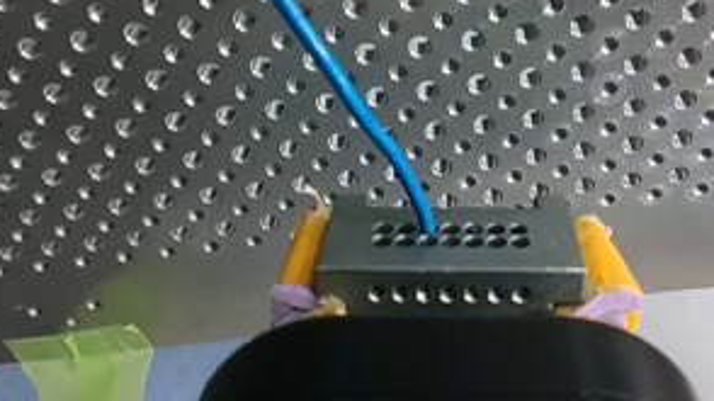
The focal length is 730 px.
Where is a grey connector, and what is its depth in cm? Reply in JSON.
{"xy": [448, 246], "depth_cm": 11.0}
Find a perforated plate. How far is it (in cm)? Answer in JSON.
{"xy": [676, 37], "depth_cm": 27.2}
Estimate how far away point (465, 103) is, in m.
0.288
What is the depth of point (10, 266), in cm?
33.7
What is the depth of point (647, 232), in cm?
33.5
